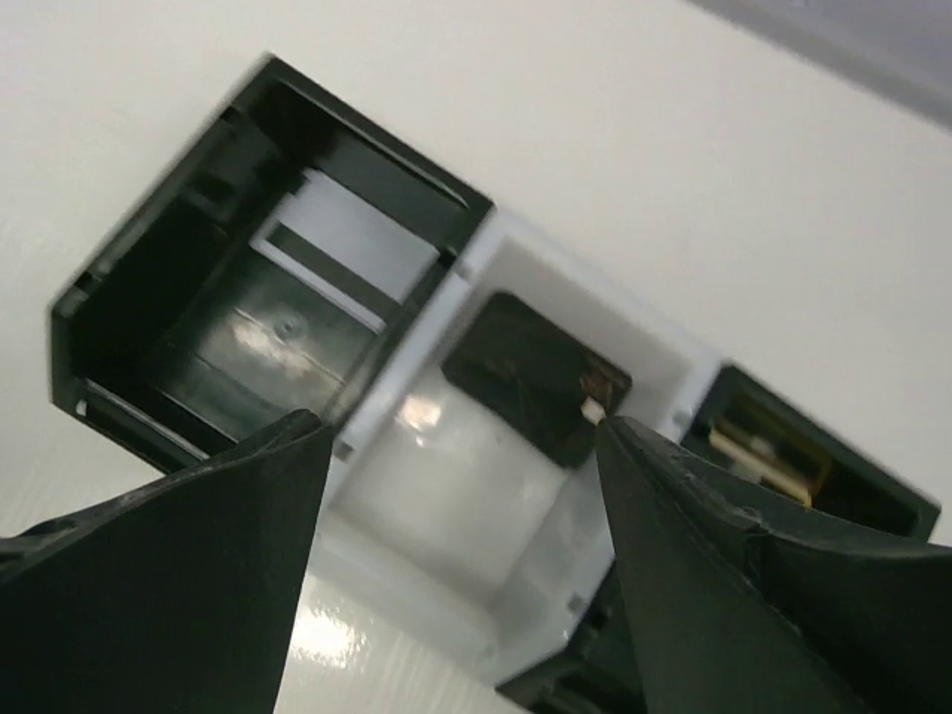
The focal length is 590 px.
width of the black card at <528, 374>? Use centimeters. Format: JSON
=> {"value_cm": 7.5}
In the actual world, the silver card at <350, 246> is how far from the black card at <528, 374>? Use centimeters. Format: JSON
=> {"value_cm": 11.9}
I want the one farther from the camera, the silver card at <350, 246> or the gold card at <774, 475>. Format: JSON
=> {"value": "silver card"}
